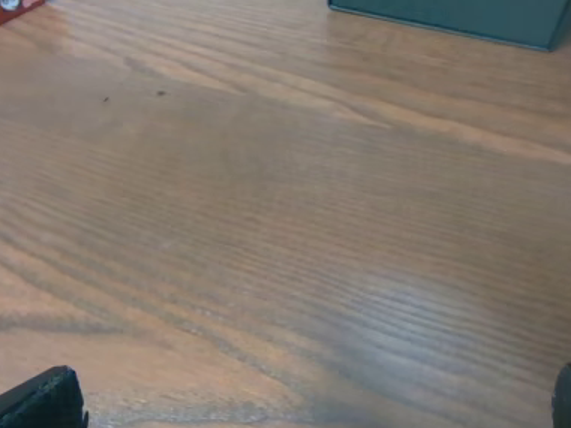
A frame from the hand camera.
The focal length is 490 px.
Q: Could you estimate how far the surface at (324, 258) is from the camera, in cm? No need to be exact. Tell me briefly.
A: In this image, the depth of the surface at (324, 258) is roughly 25 cm.
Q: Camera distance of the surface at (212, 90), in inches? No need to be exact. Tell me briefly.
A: The surface at (212, 90) has a depth from the camera of 14 in.
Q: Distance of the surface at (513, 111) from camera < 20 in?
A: Yep
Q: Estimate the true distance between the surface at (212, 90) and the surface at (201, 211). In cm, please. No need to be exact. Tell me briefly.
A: The distance of the surface at (212, 90) from the surface at (201, 211) is about 11 cm.
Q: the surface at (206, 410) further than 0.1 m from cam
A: Yep
